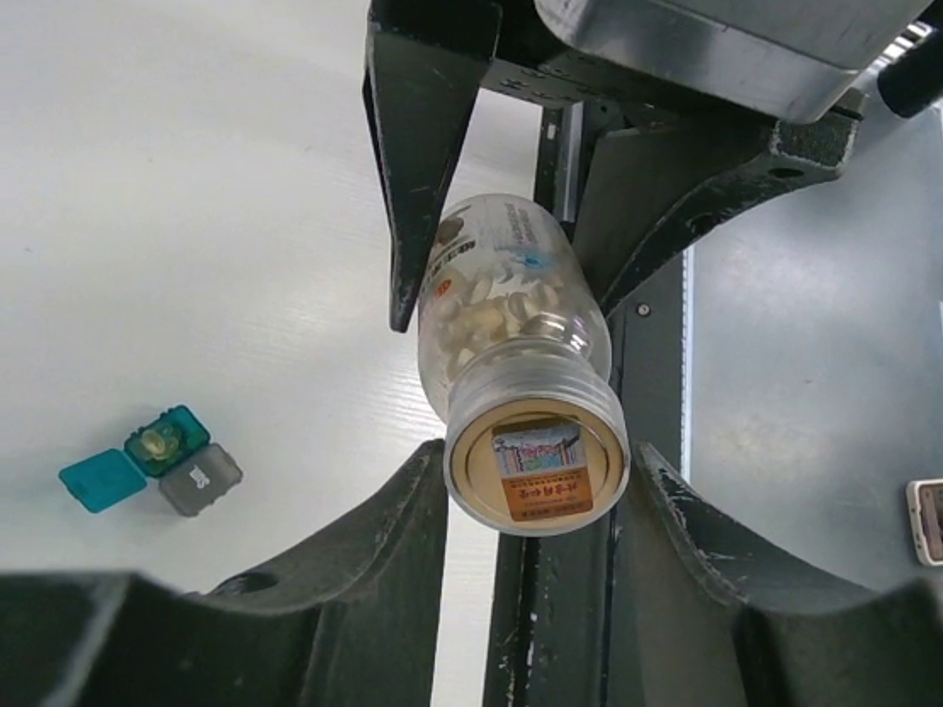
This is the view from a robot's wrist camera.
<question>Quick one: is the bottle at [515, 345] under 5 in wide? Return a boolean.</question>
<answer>true</answer>
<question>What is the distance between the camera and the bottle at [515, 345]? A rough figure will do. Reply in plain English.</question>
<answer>The depth of the bottle at [515, 345] is 16 cm.</answer>
